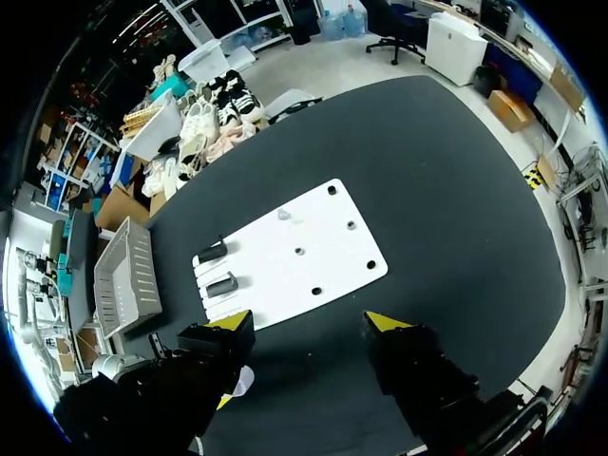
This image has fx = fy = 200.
> Given 20 inches, is pixel column 448, row 235 nearer the camera than that?
Yep
> Camera-wise, pixel column 347, row 239 or pixel column 143, row 165, which is closer?
I'd say pixel column 347, row 239.
> Of pixel column 350, row 327 and pixel column 297, row 107, which is a longer way from the camera?
My answer is pixel column 297, row 107.
> What's the z-distance of pixel column 380, row 311 from the camera? Roughly is fine.
Somewhere near 10 inches.
